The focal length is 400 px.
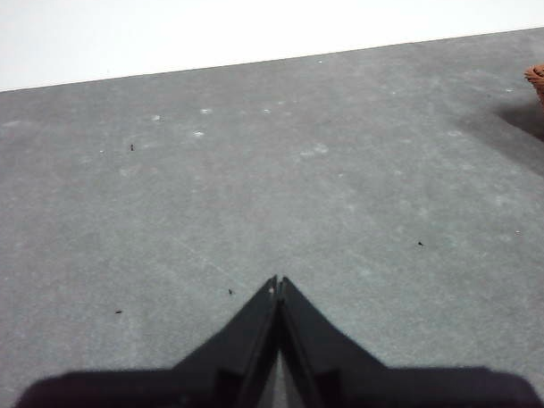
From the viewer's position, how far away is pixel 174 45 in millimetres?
694

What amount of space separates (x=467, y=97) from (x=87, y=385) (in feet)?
1.945

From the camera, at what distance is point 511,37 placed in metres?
0.786

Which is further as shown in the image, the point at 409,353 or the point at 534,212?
the point at 534,212

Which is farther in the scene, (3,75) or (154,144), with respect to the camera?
(3,75)

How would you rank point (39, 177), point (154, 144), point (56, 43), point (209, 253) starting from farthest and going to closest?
point (56, 43)
point (154, 144)
point (39, 177)
point (209, 253)

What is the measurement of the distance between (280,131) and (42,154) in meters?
0.272

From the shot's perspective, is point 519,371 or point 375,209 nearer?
point 519,371

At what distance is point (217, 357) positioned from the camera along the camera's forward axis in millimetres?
82

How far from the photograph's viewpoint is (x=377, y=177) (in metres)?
0.390

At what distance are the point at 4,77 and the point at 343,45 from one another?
0.579 m

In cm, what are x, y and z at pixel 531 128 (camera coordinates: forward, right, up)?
(46.1, 29.6, 8.7)

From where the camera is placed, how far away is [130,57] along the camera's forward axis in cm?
68.7

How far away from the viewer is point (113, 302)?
275 millimetres

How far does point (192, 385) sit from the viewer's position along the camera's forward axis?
5.5 cm

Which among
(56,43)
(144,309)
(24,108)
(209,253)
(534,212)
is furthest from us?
(56,43)

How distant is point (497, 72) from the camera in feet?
2.042

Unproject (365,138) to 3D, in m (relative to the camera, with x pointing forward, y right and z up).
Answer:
(0.460, 0.107, 0.074)

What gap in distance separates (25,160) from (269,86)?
344mm

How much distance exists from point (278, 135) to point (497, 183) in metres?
0.235

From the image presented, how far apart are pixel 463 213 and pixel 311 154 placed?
0.542 feet

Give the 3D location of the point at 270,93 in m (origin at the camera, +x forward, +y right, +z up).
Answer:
(0.599, -0.003, 0.163)

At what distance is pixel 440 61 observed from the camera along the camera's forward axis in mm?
683
